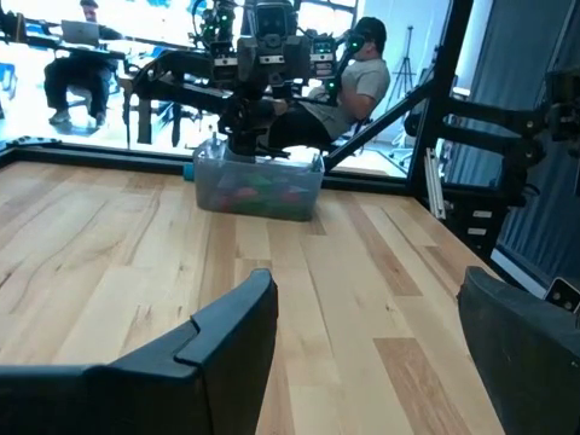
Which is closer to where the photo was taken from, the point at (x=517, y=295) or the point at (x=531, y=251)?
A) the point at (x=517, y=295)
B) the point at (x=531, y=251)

A

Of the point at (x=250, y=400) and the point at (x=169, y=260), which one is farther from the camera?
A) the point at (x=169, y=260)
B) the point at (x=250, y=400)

A

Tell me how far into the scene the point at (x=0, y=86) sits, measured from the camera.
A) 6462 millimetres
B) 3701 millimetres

B

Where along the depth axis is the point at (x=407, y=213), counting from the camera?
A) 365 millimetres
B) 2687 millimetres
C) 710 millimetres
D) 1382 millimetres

C

